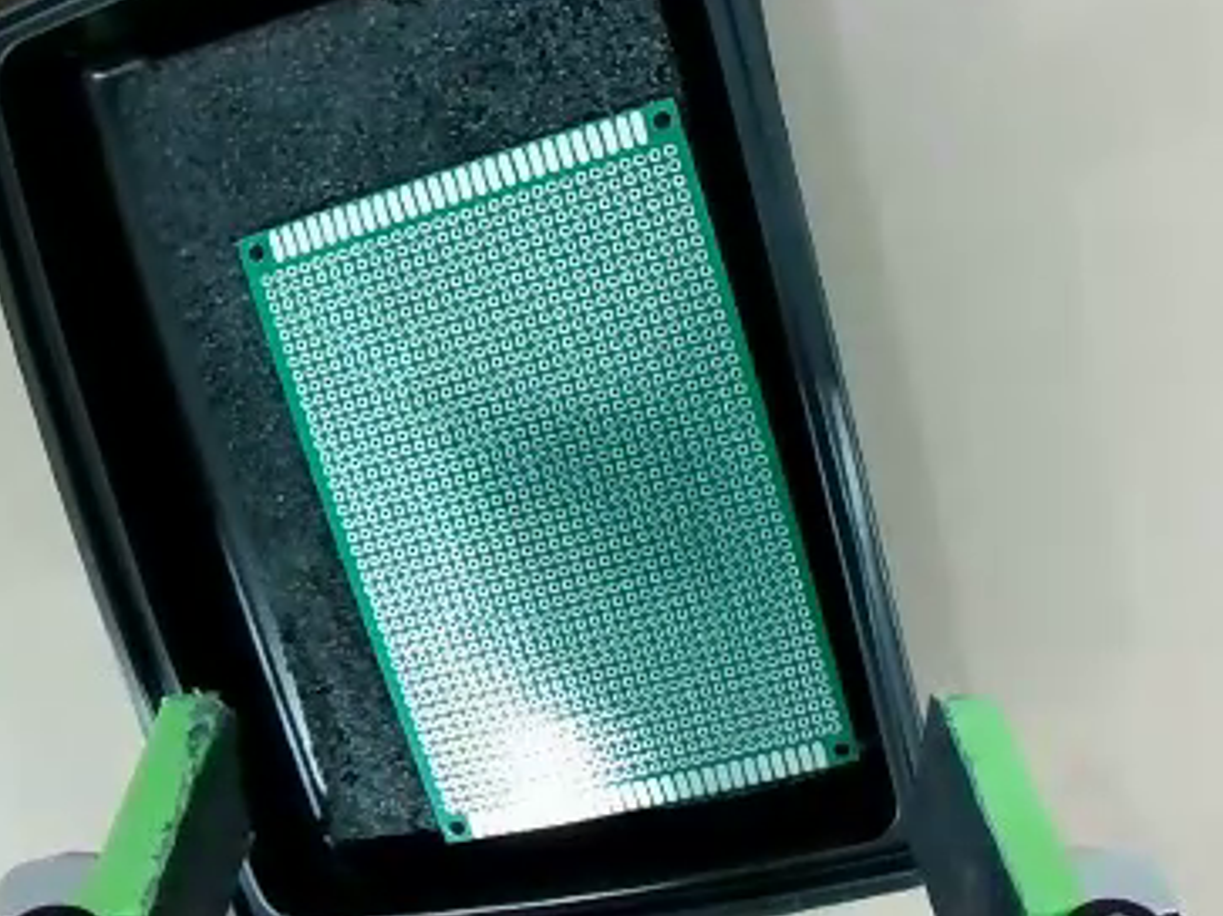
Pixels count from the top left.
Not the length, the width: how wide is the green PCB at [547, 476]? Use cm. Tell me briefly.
For the green PCB at [547, 476], the width is 8.0 centimetres.
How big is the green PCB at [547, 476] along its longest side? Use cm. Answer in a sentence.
At full length, the green PCB at [547, 476] measures close to 12.2 centimetres.
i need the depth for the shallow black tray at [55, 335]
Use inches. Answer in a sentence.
The shallow black tray at [55, 335] lies at roughly 8.0 inches from the camera.
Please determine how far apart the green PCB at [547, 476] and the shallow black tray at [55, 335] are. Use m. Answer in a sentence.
Between the green PCB at [547, 476] and the shallow black tray at [55, 335], the distance is 0.092 metres.
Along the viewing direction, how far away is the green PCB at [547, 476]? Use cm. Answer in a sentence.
The estimated depth of the green PCB at [547, 476] from the camera is 20.9 centimetres.
